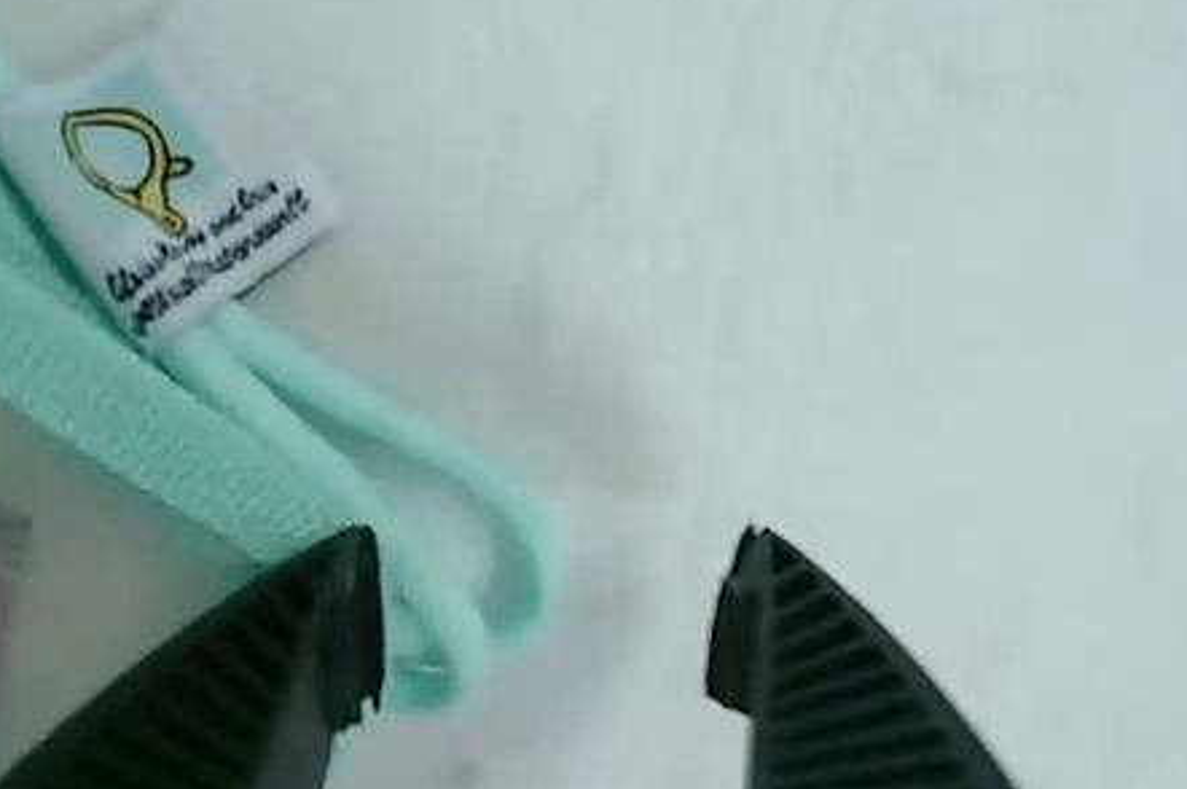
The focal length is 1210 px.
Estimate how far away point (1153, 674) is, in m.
0.153
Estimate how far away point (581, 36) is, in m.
0.137
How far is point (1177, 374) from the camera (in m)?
0.145
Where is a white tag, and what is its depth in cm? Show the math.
Pixel: (175, 189)
Edge pixels: (88, 70), (246, 290)
Size in the image = sqrt((246 - 88)**2 + (290 - 70)**2) = 271 px
Real size ~ 3.0 cm
Depth = focal length * real size / size in the image = 1210 * 3.0 / 271 = 13.4 cm
